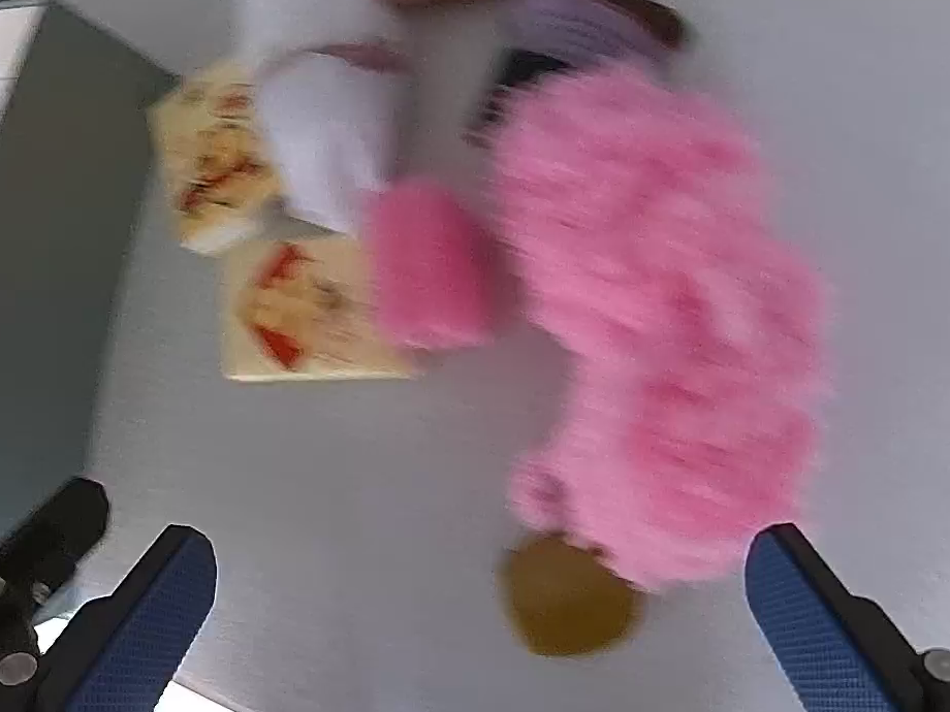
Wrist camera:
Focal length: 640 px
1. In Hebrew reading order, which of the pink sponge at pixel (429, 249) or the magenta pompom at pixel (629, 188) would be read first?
the magenta pompom
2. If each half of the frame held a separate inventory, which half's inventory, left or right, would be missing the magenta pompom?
left
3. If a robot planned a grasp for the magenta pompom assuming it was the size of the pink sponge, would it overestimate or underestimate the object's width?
underestimate
